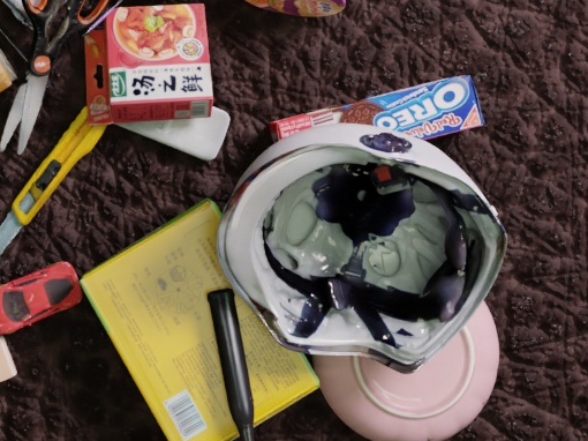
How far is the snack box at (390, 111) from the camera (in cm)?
108.3
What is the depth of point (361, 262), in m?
0.92
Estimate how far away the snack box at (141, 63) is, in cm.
107.5
